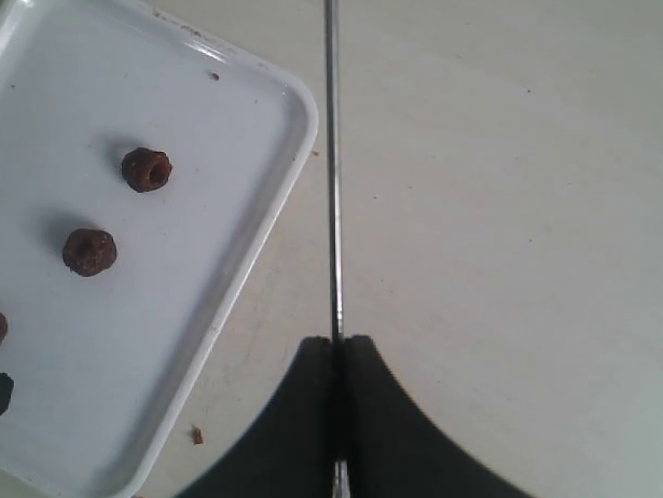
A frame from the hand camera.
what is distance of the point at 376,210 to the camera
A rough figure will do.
30 cm
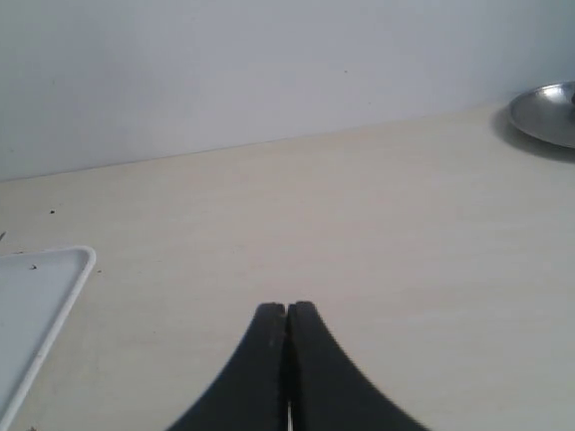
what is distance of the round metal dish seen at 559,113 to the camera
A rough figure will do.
61 cm
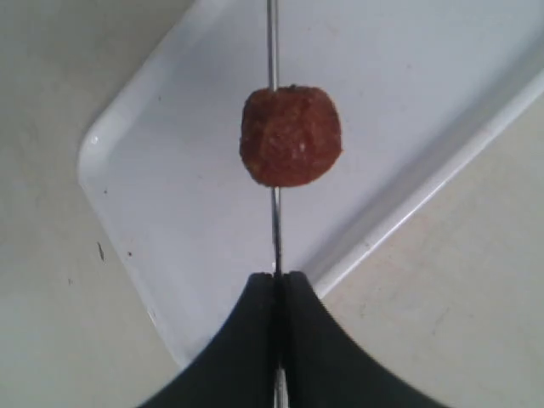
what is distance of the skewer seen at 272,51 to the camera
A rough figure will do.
24 cm
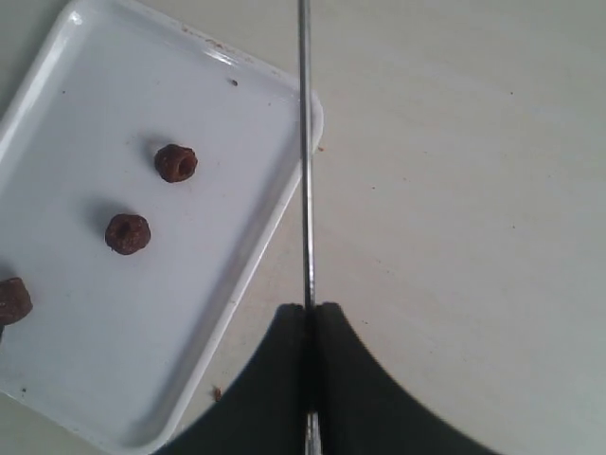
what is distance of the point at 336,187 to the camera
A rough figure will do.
30 cm
